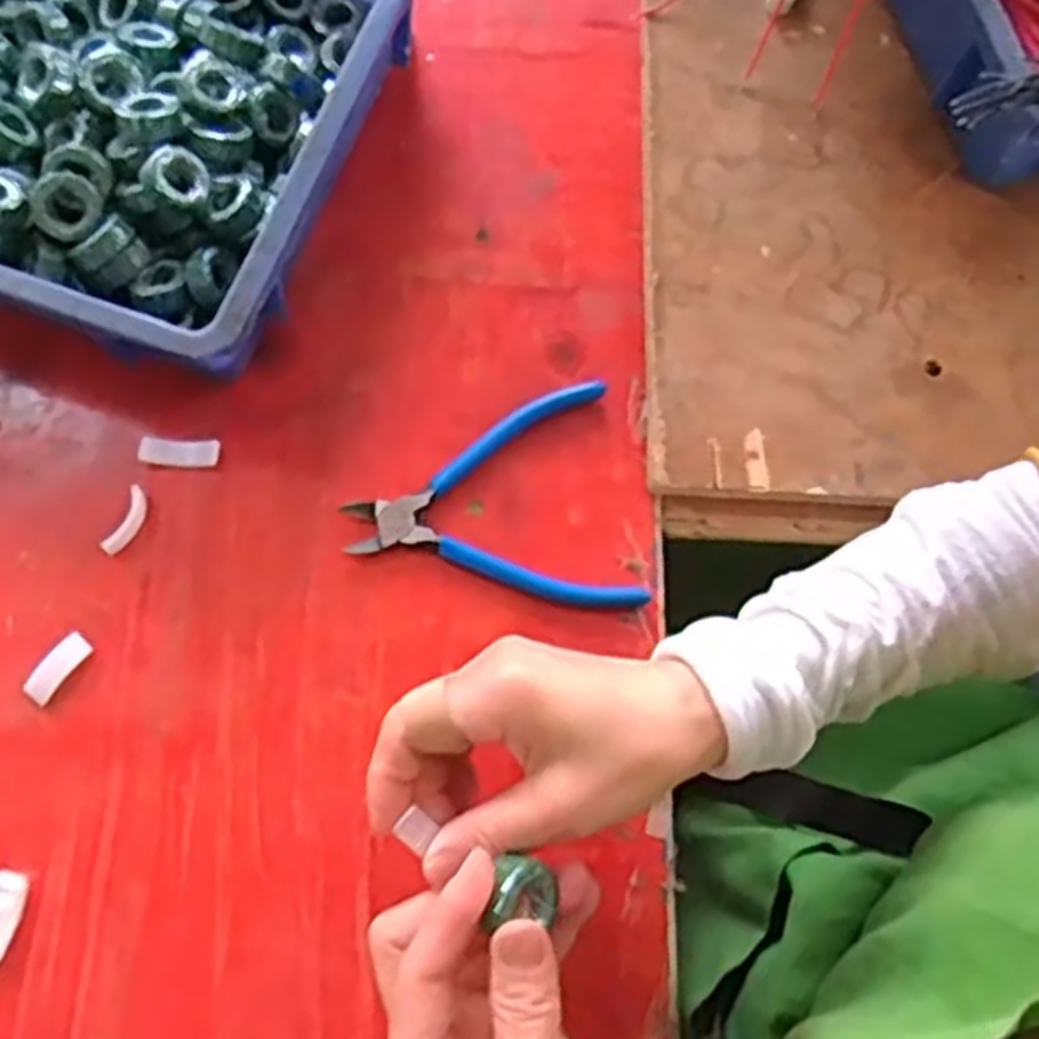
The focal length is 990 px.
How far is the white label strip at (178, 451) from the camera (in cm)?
50.2
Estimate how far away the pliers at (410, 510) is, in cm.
49.8
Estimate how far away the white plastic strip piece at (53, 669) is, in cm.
46.8
